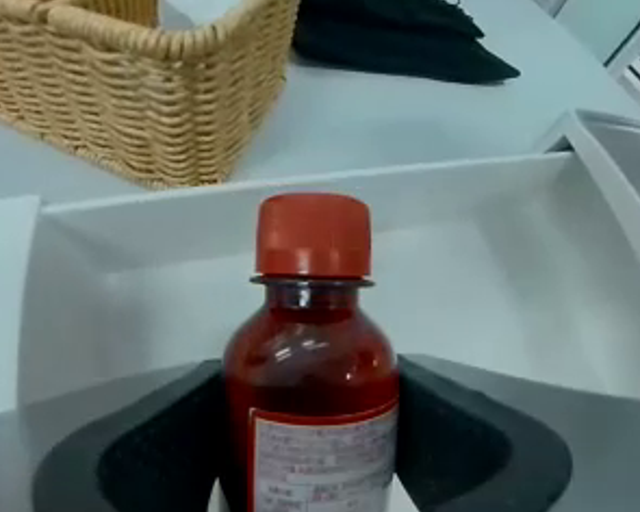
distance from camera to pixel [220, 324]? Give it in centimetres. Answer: 12.4
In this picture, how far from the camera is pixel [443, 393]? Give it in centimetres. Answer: 7.2
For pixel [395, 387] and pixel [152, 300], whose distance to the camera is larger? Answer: pixel [152, 300]
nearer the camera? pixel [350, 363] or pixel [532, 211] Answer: pixel [350, 363]
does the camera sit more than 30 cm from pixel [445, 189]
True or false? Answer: False
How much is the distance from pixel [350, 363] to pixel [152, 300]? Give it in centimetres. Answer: 8.4
